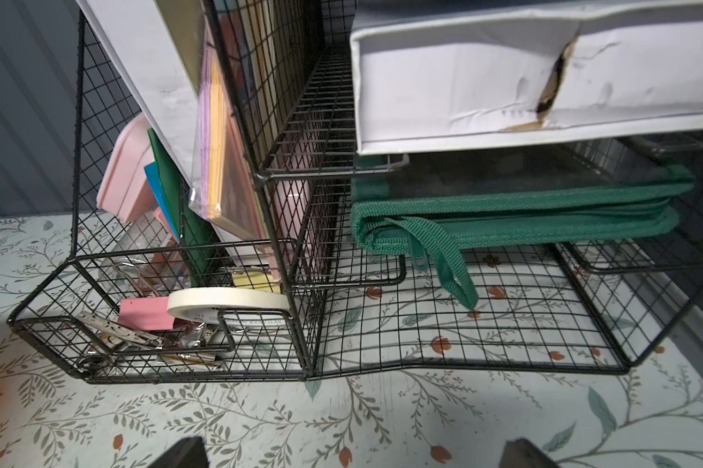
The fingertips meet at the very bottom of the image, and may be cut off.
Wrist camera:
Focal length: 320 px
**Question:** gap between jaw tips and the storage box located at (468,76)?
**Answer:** 13.4 cm

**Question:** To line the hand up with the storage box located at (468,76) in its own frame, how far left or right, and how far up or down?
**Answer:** 4.3 cm to the right; 9.7 cm up

